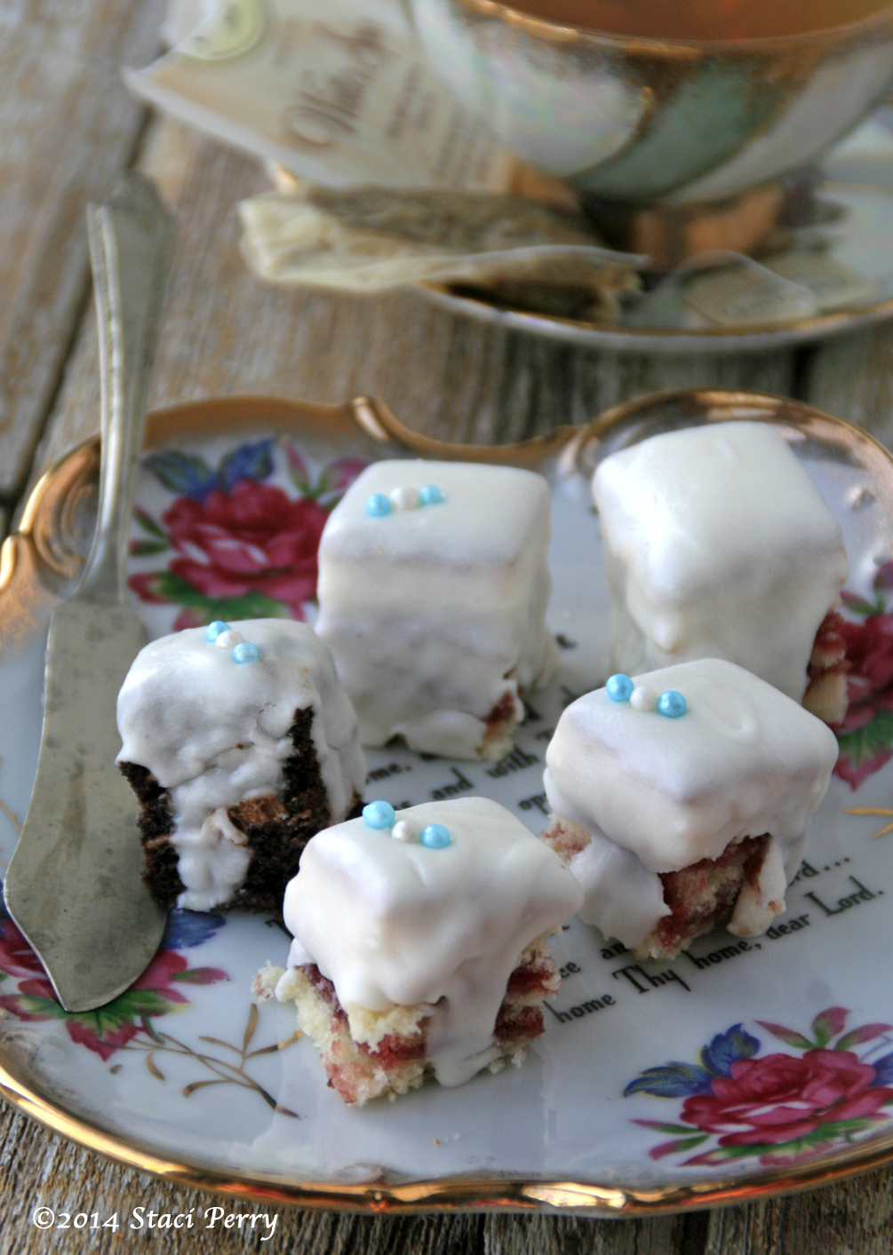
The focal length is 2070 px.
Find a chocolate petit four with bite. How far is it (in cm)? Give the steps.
Location: (236, 759)
Edges: (214, 908), (254, 619)
Apparent size = √((254 − 214)² + (908 − 619)²) = 292 px
Actual size ≈ 3.5 cm
Distance = focal length × actual size ÷ apparent size = 2070 × 3.5 ÷ 292 = 24.8 cm
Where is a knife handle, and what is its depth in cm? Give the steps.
Location: (124, 355)
Edges: (109, 596), (136, 175)
Apparent size = √((136 − 109)² + (596 − 175)²) = 422 px
Actual size ≈ 6.4 cm
Distance = focal length × actual size ÷ apparent size = 2070 × 6.4 ÷ 422 = 31.4 cm
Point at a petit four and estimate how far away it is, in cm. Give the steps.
Location: (422, 942)
Edges: (327, 1070), (515, 820)
Apparent size = √((515 − 327)² + (1070 − 820)²) = 313 px
Actual size ≈ 3.4 cm
Distance = focal length × actual size ÷ apparent size = 2070 × 3.4 ÷ 313 = 22.5 cm
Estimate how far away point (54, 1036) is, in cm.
23.1
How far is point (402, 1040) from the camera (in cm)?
22.6
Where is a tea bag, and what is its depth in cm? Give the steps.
Location: (431, 243)
Edges: (243, 225), (642, 263)
Apparent size = √((642 − 243)² + (263 − 225)²) = 401 px
Actual size ≈ 6.5 cm
Distance = focal length × actual size ÷ apparent size = 2070 × 6.5 ÷ 401 = 33.6 cm
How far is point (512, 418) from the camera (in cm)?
34.7
